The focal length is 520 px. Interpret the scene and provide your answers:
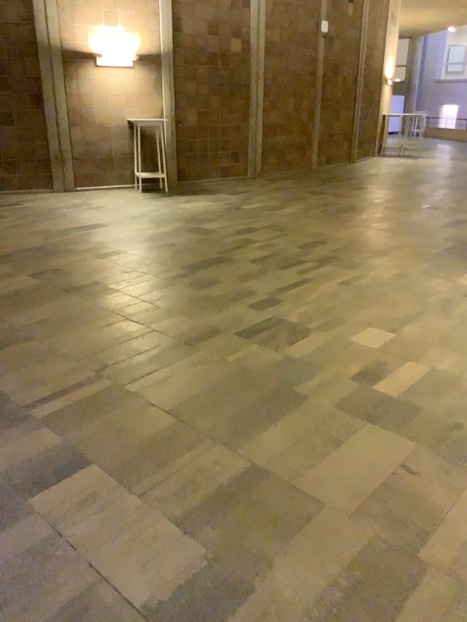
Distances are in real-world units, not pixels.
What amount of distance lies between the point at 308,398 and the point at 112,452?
1.02 meters

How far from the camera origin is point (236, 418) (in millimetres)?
2510

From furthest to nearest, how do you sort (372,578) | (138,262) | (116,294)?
(138,262) > (116,294) > (372,578)

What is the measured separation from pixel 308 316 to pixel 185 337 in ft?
3.04

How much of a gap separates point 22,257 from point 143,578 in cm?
394

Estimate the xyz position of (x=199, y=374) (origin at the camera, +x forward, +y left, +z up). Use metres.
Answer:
(2.91, 0.19, -0.39)

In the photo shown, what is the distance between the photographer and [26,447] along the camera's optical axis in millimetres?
2289

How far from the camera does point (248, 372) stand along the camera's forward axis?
9.64 ft

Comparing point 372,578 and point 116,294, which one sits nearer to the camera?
point 372,578

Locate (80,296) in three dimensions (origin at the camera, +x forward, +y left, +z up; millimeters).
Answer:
(4035, 1187, 61)

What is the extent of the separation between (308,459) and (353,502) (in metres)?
0.29

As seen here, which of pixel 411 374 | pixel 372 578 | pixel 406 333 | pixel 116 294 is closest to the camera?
pixel 372 578

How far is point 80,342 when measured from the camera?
3.28m

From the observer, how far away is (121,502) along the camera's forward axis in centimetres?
196

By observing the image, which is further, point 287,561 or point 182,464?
point 182,464

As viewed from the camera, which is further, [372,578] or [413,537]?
[413,537]

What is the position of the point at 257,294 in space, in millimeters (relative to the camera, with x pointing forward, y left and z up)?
(4117, -201, 81)

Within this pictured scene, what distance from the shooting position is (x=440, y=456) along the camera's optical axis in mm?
2213

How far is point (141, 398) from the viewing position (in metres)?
2.67

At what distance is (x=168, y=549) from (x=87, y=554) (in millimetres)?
266

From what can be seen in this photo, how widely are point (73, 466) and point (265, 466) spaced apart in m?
0.80

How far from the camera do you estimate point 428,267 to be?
4770 millimetres

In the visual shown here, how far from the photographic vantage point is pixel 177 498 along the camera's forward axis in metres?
1.99
